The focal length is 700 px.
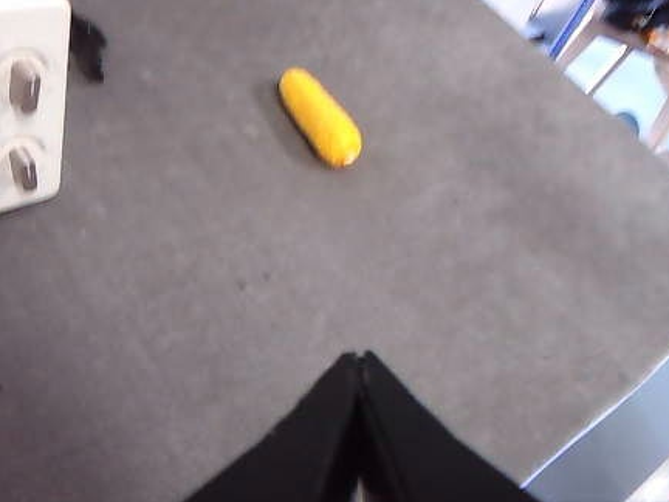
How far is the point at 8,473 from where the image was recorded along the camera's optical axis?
443 millimetres

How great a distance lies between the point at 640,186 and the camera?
86.6 centimetres

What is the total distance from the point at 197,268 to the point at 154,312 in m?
0.055

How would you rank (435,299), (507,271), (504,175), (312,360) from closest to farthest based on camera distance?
(312,360) → (435,299) → (507,271) → (504,175)

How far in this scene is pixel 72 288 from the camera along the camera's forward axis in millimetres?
534

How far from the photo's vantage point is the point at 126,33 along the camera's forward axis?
0.735 meters

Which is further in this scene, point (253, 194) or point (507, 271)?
point (507, 271)

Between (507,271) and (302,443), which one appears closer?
(302,443)

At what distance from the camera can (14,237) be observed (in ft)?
1.788

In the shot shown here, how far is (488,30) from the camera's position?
3.262ft

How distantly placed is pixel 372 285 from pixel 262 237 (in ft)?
0.350

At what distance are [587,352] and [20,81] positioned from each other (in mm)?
526

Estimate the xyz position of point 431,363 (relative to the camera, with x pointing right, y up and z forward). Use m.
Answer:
(0.082, -0.095, 0.596)

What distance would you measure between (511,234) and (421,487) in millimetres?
674

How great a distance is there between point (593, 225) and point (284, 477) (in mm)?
764

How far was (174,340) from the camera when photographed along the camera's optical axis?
0.533 m

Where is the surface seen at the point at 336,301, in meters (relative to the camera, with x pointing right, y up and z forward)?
(0.002, -0.043, 0.605)

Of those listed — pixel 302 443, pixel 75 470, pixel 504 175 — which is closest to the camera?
pixel 302 443

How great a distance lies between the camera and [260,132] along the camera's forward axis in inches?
27.85

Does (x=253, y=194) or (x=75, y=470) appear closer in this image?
(x=75, y=470)

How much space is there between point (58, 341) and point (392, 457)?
18.19 inches

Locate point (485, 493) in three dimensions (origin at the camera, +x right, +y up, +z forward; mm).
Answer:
(17, -28, 81)

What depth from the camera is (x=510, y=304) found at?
2.192 feet
